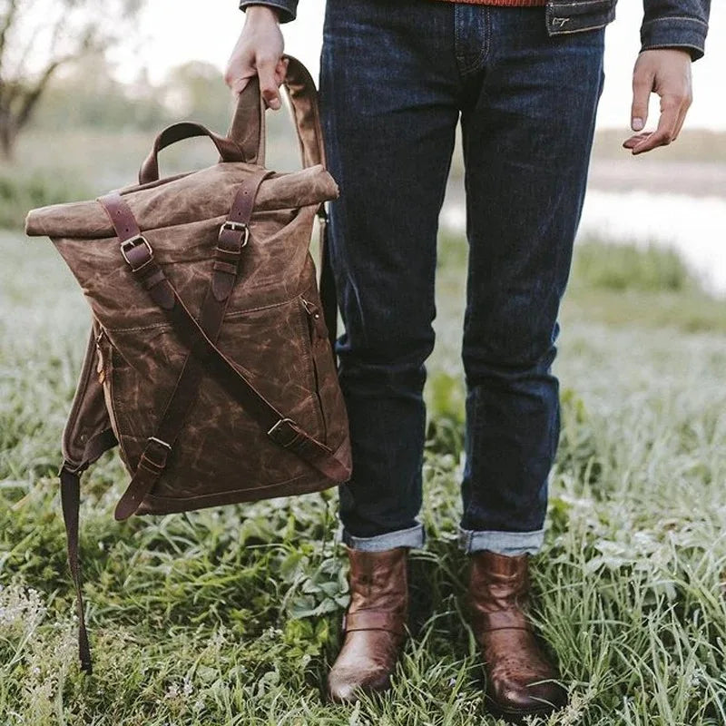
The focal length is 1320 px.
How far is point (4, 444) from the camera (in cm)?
270.7
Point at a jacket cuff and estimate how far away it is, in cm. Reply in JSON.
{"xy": [674, 34], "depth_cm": 194.8}
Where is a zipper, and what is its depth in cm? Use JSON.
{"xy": [313, 334], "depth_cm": 199.1}
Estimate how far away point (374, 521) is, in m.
2.18
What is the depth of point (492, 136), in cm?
199.2
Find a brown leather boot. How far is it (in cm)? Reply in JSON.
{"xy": [510, 639], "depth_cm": 214.7}
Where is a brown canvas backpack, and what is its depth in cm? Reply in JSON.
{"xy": [208, 328], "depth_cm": 190.3}
